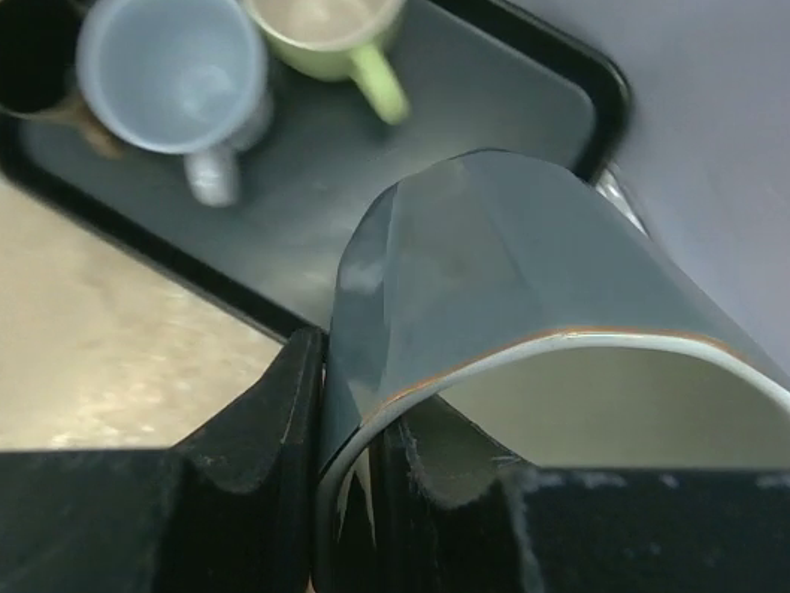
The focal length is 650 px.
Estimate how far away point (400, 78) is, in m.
0.402
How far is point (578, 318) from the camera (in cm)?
8.8
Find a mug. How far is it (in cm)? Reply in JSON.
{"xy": [169, 56], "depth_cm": 35.3}
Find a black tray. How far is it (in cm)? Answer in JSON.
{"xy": [517, 91], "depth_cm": 40.0}
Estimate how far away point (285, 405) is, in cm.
9.1
